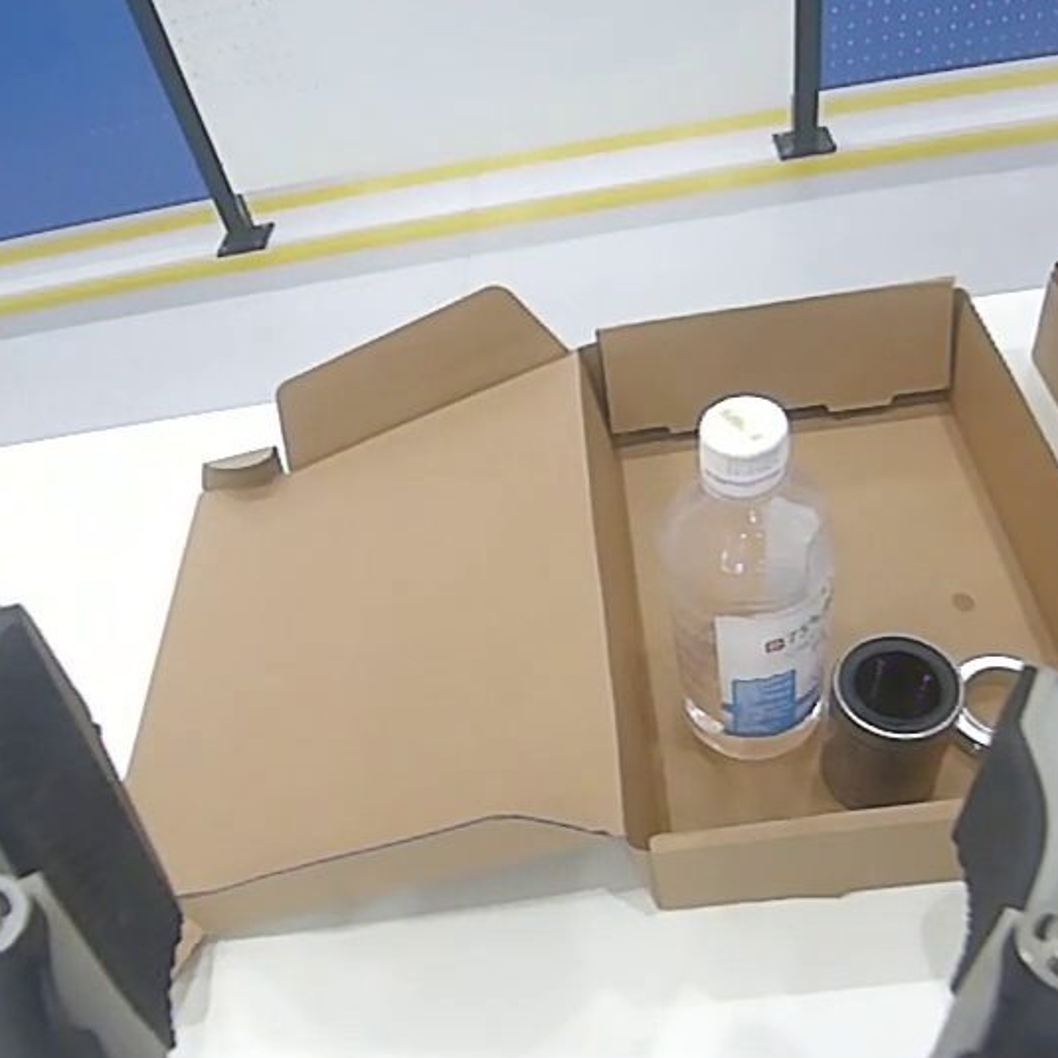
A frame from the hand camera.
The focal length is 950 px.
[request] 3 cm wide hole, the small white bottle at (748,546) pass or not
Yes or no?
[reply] No
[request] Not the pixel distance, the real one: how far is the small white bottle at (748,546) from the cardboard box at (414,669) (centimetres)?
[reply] 18.7 cm
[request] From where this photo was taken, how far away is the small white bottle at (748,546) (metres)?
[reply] 0.340 m
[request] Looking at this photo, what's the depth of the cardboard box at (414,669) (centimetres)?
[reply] 46.0 cm
